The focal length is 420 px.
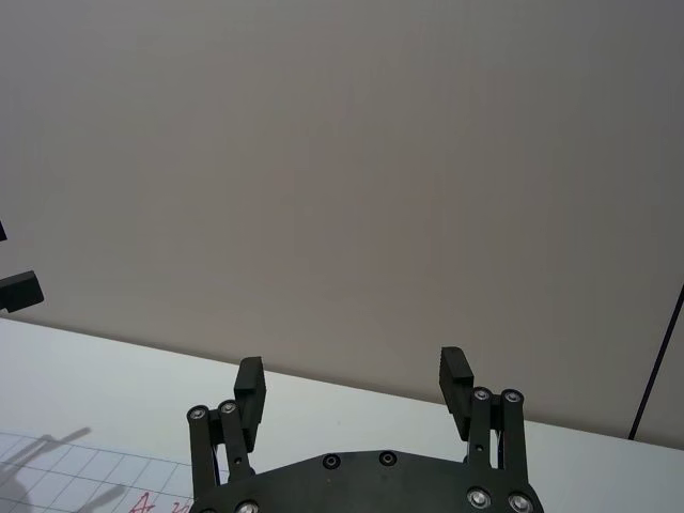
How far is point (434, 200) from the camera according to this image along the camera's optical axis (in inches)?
14.58

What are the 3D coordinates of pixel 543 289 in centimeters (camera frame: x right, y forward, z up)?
(18.1, 38.0, -3.0)

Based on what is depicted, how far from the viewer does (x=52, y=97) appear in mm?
412

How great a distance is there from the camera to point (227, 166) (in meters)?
0.400

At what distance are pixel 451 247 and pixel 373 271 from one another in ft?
0.252

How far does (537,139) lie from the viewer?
33.6cm

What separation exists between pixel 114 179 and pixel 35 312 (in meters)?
0.229

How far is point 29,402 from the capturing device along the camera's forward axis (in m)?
0.408

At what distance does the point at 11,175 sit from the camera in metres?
0.457

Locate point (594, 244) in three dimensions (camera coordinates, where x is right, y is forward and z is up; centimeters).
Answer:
(21.4, 35.6, 1.1)

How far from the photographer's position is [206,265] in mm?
442

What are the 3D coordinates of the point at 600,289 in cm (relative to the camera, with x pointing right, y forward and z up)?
(22.7, 37.0, -2.9)

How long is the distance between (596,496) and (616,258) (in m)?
0.201

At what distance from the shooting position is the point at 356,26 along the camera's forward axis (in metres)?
0.332

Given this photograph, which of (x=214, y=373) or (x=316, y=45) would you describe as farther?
(x=214, y=373)

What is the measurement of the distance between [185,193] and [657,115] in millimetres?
413

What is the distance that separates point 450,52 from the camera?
32.6 cm

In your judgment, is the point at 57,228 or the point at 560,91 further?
the point at 57,228

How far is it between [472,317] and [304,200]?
197 millimetres

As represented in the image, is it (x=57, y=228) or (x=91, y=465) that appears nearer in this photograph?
(x=91, y=465)

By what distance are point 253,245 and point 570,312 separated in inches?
12.08
